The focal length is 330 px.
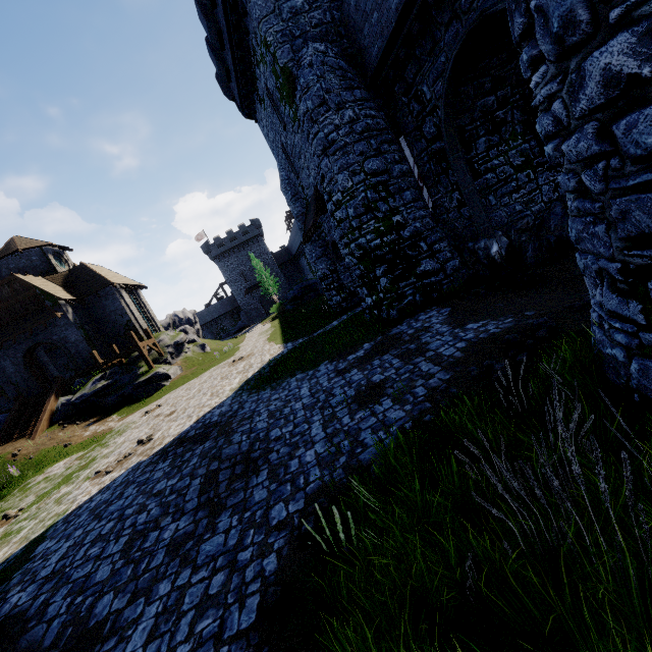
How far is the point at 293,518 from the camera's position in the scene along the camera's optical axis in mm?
4684

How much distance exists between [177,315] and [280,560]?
3800 centimetres

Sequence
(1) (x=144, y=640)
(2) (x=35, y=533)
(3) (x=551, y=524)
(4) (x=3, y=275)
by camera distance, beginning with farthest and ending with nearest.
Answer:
(4) (x=3, y=275) > (2) (x=35, y=533) > (1) (x=144, y=640) > (3) (x=551, y=524)

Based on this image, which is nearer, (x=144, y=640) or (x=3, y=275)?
(x=144, y=640)

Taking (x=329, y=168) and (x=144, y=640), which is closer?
(x=144, y=640)

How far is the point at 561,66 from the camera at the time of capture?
9.67ft

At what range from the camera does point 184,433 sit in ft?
34.2

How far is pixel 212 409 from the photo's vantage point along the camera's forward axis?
38.7 feet

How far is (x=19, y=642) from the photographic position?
15.4ft

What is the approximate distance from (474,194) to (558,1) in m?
9.06

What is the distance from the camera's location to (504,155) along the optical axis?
11.3m

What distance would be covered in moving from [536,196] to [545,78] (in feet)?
33.6

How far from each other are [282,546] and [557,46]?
602cm

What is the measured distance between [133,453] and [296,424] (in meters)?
6.87

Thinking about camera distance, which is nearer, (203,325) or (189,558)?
(189,558)

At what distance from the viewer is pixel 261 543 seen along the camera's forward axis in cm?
449

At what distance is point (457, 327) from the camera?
8.61 m

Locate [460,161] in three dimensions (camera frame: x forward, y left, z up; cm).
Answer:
(1082, -448, 546)

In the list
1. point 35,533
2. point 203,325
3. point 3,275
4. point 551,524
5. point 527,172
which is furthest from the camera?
point 203,325

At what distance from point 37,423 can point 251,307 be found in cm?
4319

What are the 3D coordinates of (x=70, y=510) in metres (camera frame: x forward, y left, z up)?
(8.48, 6.64, -4.81)

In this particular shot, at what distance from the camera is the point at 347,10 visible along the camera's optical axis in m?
11.6

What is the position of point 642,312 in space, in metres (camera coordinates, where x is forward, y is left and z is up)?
(3.21, -3.11, 0.14)
